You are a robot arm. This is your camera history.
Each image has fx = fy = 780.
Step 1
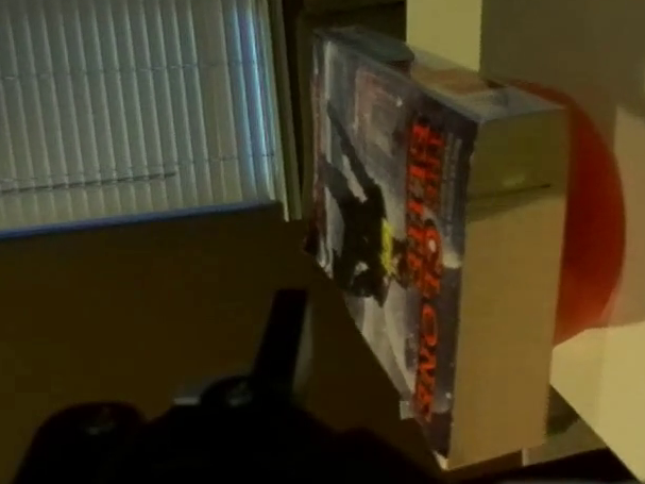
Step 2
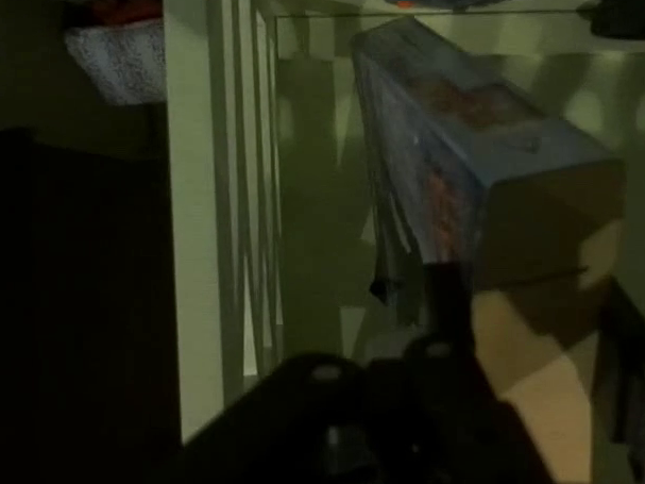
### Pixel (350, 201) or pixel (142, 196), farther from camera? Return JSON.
{"result": "pixel (142, 196)"}

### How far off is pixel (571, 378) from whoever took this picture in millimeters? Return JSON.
{"result_mm": 154}

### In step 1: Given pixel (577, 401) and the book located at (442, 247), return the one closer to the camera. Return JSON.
{"result": "book located at (442, 247)"}

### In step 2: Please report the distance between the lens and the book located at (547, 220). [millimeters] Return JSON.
{"result_mm": 138}

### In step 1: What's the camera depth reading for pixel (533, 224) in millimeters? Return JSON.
{"result_mm": 205}

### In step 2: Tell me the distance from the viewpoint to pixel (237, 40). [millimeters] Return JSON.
{"result_mm": 271}

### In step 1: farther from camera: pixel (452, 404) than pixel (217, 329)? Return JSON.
{"result": false}

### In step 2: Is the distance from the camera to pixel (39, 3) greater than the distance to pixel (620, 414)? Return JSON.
{"result": true}

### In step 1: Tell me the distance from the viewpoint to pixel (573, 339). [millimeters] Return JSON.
{"result_mm": 303}

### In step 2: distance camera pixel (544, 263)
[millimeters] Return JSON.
{"result_mm": 142}

